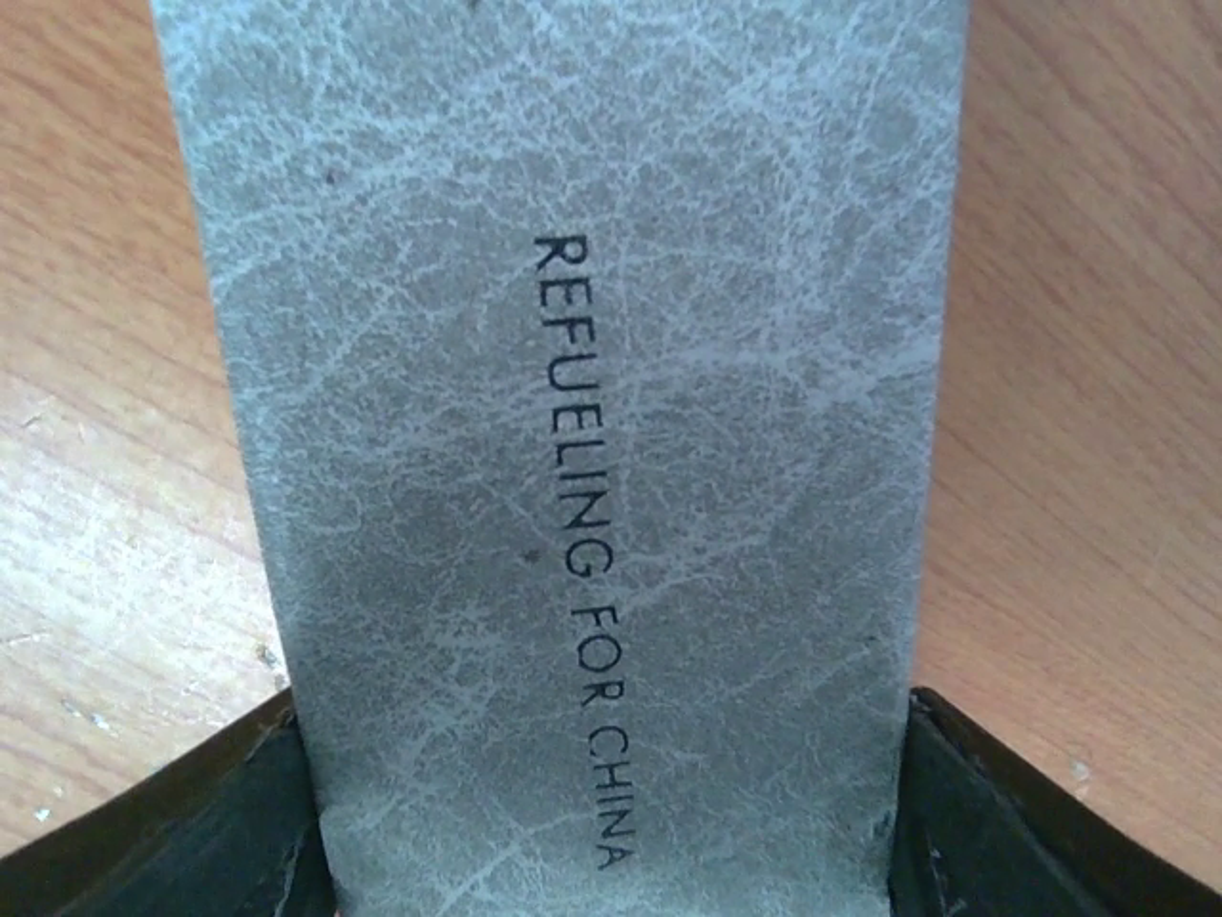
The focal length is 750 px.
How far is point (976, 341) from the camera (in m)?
0.10
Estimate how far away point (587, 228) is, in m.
0.06
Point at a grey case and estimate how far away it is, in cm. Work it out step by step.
Pixel: (579, 276)
Endpoints: (245, 458), (928, 458)
Apparent size = 928 − 245 = 683 px
Actual size ≈ 6.2 cm
Distance from the camera = focal length × actual size ÷ apparent size = 750 × 6.2 ÷ 683 = 6.8 cm
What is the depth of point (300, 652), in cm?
7.1
